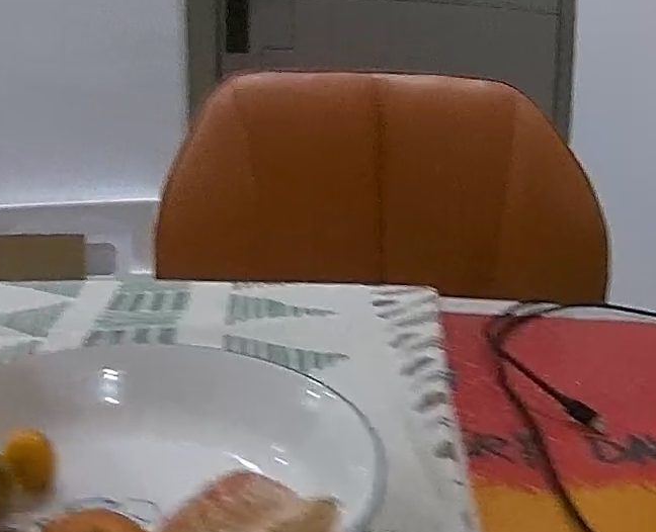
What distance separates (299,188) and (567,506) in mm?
546

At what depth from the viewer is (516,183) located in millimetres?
810

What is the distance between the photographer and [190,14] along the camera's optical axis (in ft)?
5.46

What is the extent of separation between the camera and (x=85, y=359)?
348 mm

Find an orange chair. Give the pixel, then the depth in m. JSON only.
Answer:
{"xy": [382, 182], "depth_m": 0.839}

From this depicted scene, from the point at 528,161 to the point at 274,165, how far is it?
0.28 m

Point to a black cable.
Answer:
(583,413)

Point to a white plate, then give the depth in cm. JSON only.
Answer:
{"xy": [220, 405], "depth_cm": 33.6}

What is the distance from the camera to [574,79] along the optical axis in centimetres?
170.6

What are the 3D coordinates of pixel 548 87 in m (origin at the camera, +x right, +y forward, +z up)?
(0.520, 1.713, 0.433)

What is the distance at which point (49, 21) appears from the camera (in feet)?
5.45

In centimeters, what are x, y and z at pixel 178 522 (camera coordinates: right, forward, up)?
(-5.2, 24.8, -8.8)

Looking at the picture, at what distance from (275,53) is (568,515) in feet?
5.01

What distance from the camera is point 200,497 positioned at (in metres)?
0.26

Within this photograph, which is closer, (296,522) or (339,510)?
(296,522)

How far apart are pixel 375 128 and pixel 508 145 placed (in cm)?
14.9

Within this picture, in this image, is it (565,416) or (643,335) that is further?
(643,335)

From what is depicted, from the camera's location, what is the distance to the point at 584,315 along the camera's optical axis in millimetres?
550

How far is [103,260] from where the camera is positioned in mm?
1790

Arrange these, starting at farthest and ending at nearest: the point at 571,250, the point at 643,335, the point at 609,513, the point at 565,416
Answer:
the point at 571,250
the point at 643,335
the point at 565,416
the point at 609,513
